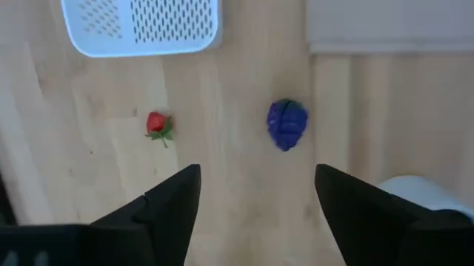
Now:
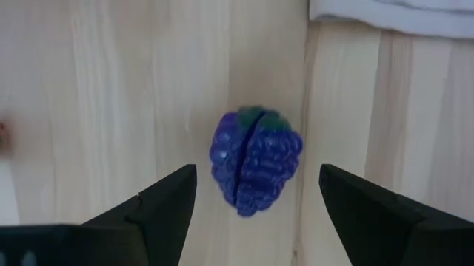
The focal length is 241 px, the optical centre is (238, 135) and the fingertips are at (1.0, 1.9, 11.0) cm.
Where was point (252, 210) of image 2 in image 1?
[288, 147]
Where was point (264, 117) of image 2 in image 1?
[290, 103]
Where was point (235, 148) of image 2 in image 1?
[277, 118]
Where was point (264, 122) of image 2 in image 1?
[289, 106]
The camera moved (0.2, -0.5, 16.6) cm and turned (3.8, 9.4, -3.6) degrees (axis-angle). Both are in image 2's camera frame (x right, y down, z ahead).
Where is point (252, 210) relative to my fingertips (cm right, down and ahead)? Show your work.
In image 1: (288, 147)
Lens distortion: small
Without the rotation = (288, 147) rotated by (-3.8, -9.4, 3.6) degrees = (247, 165)
Parallax in y = 165 - 210 = -45 px
Pixels from centre = 165 - 135 = 30 px
Depth = (focal length * move down - pixels from centre * move ahead) / parallax = (241 * (-0.5) - 30 * 16.6) / (-45) = (-120.5 - 498) / (-45) = -618.5 / (-45) = 13.7 cm
Right of the camera = (x - centre x) * depth / focal length = (252 - 238) * 13.7 / 241 = 0.8 cm
Down from the camera = (y - centre y) * depth / focal length = (210 - 135) * 13.7 / 241 = 4.3 cm
Offset = (right, down, depth) - fingertips = (0.8, 4.3, 13.7) - (1.0, 1.9, 11.0) = (-0.2, 2.4, 2.7) cm
If I closed now, would that point be between the fingertips? no
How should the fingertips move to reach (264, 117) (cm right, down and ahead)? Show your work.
In image 1: (290, 103)
Lens distortion: small, but the parallax is too slight for a reliable depth
Depth by eye ~ 12.5 cm
Right of the camera = (x - centre x) * depth / focal length = (264 - 238) * 12.5 / 241 = 1.3 cm
Down from the camera = (y - centre y) * depth / focal length = (117 - 135) * 12.5 / 241 = -0.9 cm
Offset = (right, down, depth) - fingertips = (1.3, -0.9, 12.5) - (1.0, 1.9, 11.0) = (0.3, -2.8, 1.5) cm
If I closed now, would that point be between the fingertips? no
